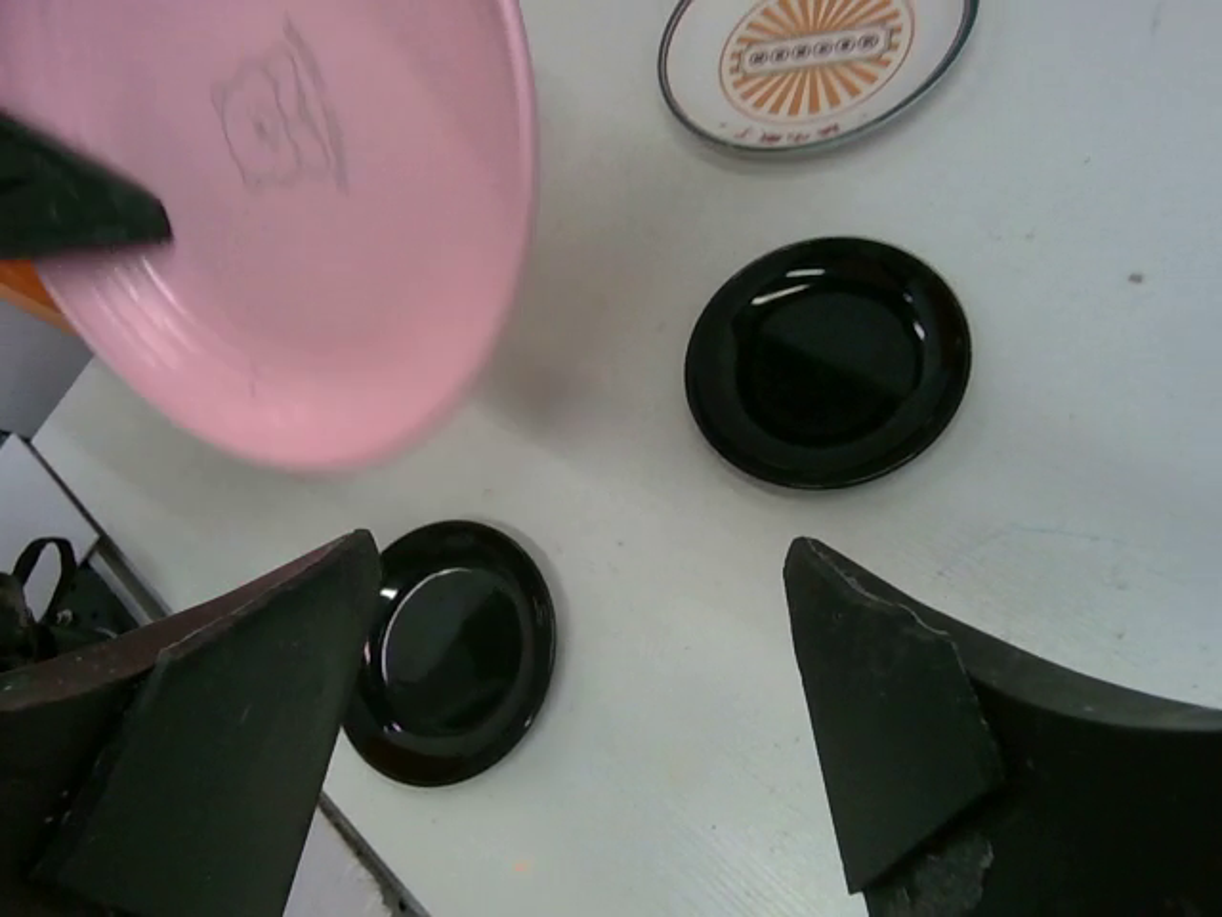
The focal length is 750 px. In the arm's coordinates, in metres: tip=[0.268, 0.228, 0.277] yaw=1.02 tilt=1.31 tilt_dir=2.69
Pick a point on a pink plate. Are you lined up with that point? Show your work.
Pink plate: pixel (333, 151)
Where the gripper would land, going straight down: (787, 694)
Error right in the image ≈ -0.075 m
Error up in the image ≈ 0.123 m
Image right, in the arm's axes = (cos(yaw), sin(yaw)) = (cos(1.02), sin(1.02)) = (0.523, 0.852)
Image up, in the arm's axes = (-sin(yaw), cos(yaw)) = (-0.852, 0.523)
Move = error right × image right + error up × image up = -0.075 × (0.523, 0.852) + 0.123 × (-0.852, 0.523) = (-0.144, 0.000) m
Target = tip + move = (0.268, 0.228) + (-0.144, 0.000) = (0.124, 0.228) m
Length of the move = √((-0.144)² + 0.000²) = 0.144 m
Lined up (within 0.02 m)? 0.144 ≥ 0.02, so no
